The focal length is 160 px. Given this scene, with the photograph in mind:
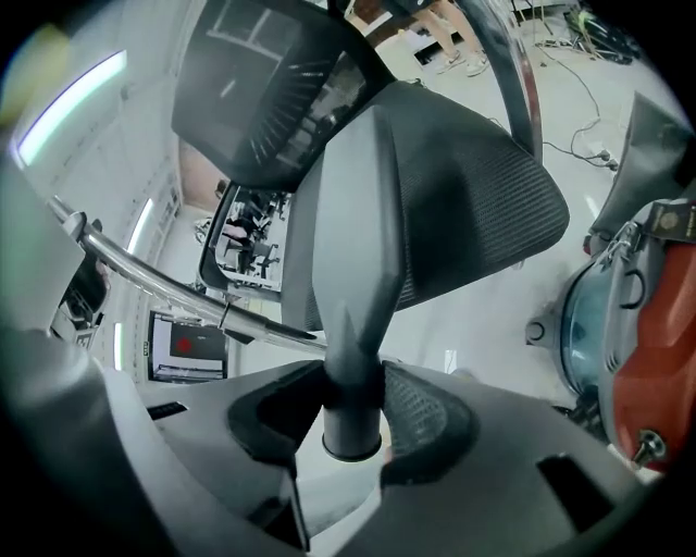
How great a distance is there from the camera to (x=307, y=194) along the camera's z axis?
39.9 centimetres

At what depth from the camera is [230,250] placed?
176.7cm

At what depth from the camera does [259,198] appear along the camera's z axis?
2148mm

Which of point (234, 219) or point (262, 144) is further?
point (234, 219)

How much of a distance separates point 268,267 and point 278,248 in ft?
1.074

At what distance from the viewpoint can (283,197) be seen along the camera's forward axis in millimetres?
2419

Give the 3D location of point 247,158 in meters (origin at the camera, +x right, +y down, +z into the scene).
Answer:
(-0.288, -0.342, 0.343)

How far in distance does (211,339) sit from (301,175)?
6.518 m

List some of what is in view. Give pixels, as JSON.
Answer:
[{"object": "nozzle", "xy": [353, 239]}]

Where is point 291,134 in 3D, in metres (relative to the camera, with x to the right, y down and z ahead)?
(-0.150, -0.371, 0.315)

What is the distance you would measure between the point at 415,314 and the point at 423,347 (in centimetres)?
12.5

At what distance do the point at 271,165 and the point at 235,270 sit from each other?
210.5cm

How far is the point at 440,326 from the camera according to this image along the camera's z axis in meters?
0.525

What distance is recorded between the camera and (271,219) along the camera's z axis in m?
3.441

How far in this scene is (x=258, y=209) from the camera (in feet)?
7.173

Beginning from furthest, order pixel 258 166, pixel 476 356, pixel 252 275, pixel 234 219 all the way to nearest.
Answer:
pixel 234 219, pixel 252 275, pixel 476 356, pixel 258 166

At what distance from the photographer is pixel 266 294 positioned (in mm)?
395

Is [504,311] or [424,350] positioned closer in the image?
[504,311]
